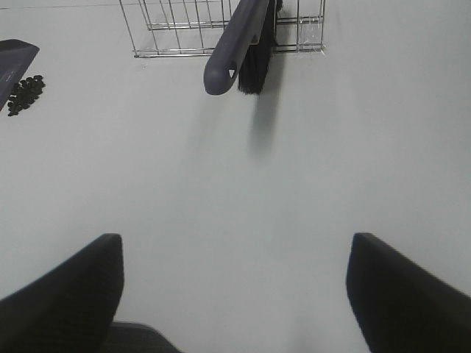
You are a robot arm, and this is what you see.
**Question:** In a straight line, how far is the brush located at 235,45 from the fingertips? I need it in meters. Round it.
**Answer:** around 0.27 m

